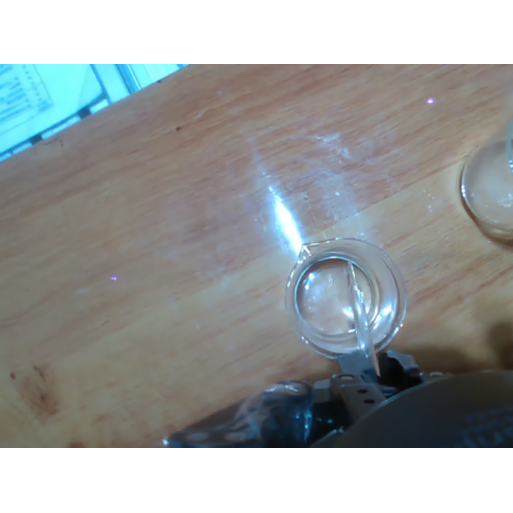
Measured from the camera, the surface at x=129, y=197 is 0.392m away.
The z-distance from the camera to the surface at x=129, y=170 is 0.393m.
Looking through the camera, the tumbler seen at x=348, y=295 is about 0.362m away.
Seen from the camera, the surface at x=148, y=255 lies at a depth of 0.388m.
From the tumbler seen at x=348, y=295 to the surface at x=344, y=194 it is 0.079m.
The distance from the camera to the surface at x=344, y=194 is 0.373m.
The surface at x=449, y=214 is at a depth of 0.362m.
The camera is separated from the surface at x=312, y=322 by 0.364m.
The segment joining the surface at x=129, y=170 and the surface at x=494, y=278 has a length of 0.295m.
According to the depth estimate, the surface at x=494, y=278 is 0.356m from the camera.
